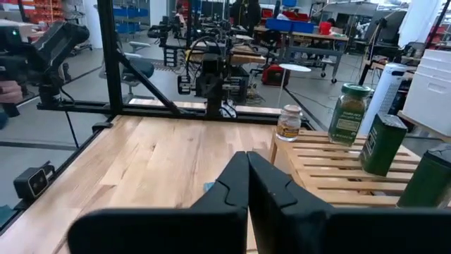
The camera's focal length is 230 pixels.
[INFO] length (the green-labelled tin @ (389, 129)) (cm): 9.2
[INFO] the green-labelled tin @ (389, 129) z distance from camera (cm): 32.0
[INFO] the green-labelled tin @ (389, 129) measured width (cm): 5.0
